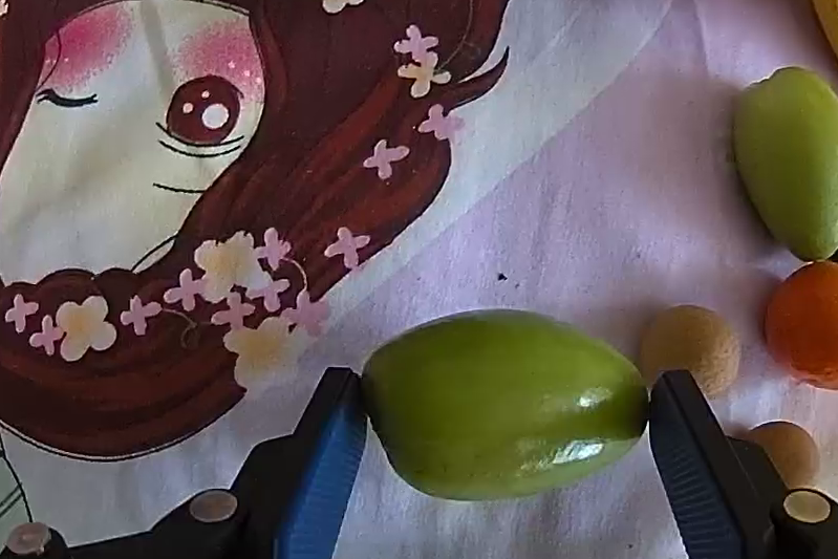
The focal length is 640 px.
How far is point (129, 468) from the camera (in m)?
0.130
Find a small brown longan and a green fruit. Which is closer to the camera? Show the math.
Small brown longan: pixel (694, 339), depth ≈ 15.0 cm
Green fruit: pixel (485, 405), depth ≈ 10.4 cm
Comparison: 10.4 < 15.0
Closer: green fruit
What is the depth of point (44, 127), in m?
0.142
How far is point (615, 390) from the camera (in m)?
0.113
